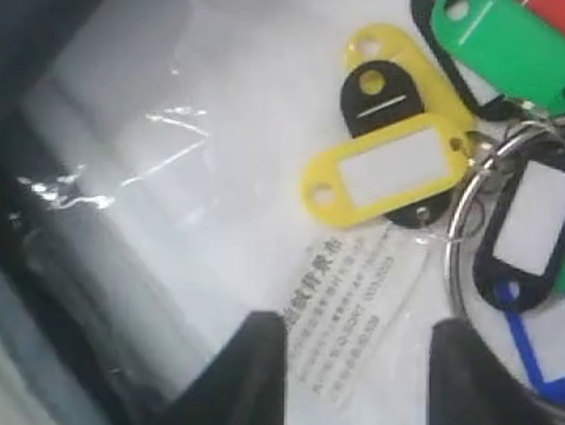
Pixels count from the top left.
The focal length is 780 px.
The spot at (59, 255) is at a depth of 9 inches.
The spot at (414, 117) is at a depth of 8 inches.
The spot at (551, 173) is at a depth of 8 inches.
